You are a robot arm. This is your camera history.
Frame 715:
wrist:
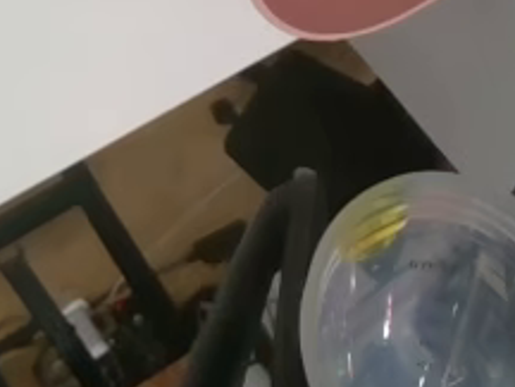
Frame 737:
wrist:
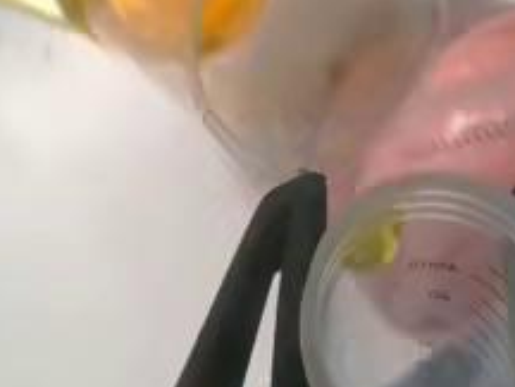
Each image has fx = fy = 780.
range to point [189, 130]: 31.8 centimetres
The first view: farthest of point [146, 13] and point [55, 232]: point [55, 232]
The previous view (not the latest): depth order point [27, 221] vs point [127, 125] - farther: point [27, 221]
